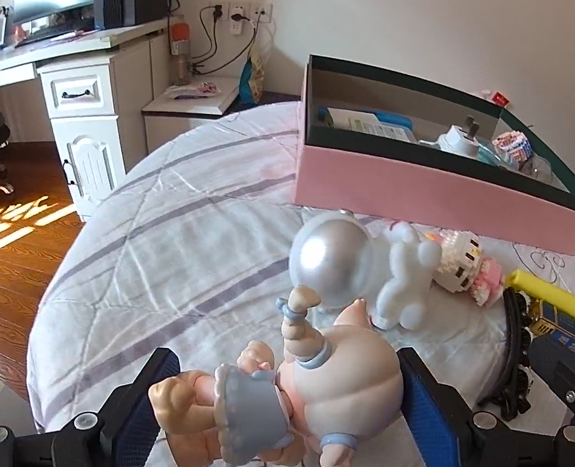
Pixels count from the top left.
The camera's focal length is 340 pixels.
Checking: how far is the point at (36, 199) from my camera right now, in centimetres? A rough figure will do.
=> 129 cm.
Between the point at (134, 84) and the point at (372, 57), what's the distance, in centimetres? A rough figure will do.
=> 91 cm.
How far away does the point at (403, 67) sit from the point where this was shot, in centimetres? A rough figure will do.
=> 122 cm.
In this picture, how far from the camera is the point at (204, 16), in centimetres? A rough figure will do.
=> 114 cm.
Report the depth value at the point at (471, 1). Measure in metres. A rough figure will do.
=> 0.98 m.
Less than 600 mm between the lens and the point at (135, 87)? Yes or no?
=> No.
